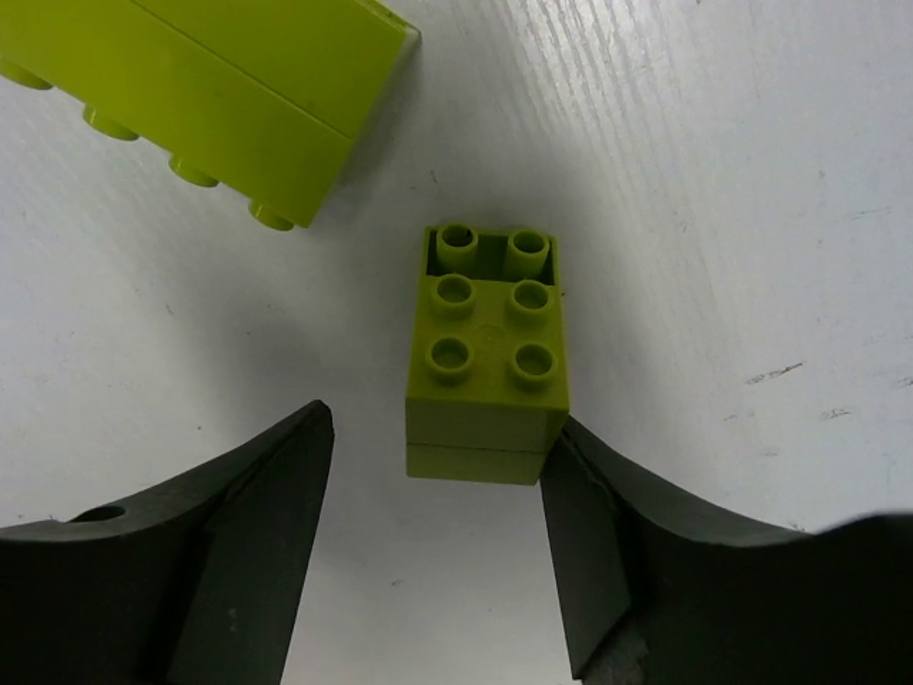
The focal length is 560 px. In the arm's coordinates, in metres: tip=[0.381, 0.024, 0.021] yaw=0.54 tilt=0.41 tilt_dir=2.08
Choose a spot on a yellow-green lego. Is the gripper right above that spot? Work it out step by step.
Yellow-green lego: pixel (487, 398)
Spot straight below the gripper: (433, 412)
Gap right in the image ~ 0.011 m
Gap up in the image ~ 0.026 m
Image right, in the arm's axes = (cos(yaw), sin(yaw)) = (cos(0.54), sin(0.54)) = (0.858, 0.514)
Image up, in the arm's axes = (-sin(yaw), cos(yaw)) = (-0.514, 0.858)
Move = gap right * image right + gap up * image up = 0.011 * (0.858, 0.514) + 0.026 * (-0.514, 0.858) = (-0.004, 0.028) m
New position = tip + move = (0.381, 0.024) + (-0.004, 0.028) = (0.377, 0.052) m
Distance to move = sqrt((-0.004)**2 + 0.028**2) = 0.028 m
Lined up (within 0.02 m)? 0.028 >= 0.02, so no
